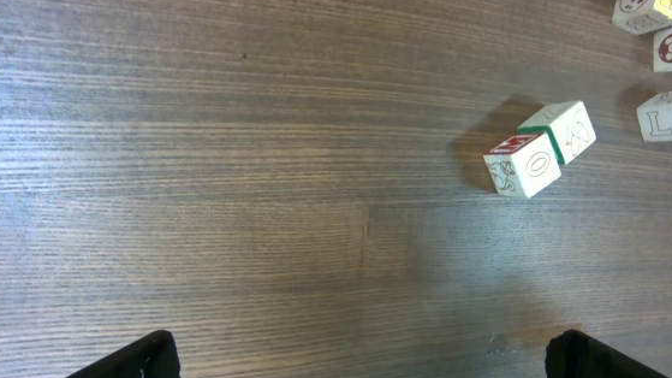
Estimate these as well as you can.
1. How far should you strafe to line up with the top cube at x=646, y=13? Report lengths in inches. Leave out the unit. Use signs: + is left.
-7.4
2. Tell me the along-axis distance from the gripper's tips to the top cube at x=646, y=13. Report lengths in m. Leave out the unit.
0.225
